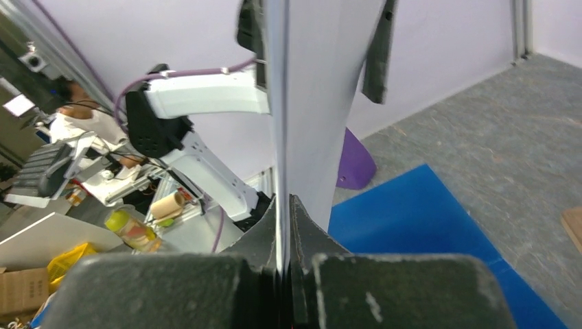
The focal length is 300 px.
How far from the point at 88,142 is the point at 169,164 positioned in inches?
13.48

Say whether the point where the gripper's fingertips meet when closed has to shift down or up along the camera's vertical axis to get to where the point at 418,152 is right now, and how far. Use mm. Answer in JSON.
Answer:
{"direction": "up", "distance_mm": 48}

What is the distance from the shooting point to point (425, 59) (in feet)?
2.564

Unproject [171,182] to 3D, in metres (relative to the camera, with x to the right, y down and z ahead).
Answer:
(-0.483, 0.069, 1.207)

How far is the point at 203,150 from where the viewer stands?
52.7 cm

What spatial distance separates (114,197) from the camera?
4.677ft

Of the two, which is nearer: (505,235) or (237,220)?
(505,235)

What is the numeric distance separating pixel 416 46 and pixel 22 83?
3.138 ft

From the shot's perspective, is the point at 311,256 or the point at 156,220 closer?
the point at 311,256

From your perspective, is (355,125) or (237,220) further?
(355,125)

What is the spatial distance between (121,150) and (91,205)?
3.647 metres

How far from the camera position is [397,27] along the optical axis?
2.392 feet

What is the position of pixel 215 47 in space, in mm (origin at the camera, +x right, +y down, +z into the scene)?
(-180, -286, 713)

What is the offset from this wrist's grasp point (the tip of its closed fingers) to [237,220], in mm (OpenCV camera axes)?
(-102, 92, 443)

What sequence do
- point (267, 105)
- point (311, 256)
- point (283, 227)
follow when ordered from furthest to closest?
point (267, 105) → point (283, 227) → point (311, 256)

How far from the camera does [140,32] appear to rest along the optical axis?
0.674 meters

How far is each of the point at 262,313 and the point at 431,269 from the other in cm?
3.4

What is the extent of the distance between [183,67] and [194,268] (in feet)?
2.578

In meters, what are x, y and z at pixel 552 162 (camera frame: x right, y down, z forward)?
(0.465, -0.006, 0.519)

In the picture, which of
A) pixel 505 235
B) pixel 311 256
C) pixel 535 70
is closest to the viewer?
pixel 311 256

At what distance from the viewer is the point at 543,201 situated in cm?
48.1

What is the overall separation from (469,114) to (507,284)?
41.7cm

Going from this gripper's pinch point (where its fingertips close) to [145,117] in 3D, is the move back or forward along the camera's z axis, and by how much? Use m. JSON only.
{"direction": "forward", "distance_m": 0.288}

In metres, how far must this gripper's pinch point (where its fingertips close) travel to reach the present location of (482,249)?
0.462

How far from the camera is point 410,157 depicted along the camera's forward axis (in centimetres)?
69.2

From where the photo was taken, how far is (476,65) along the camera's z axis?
804 millimetres

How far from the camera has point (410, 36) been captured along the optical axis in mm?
745
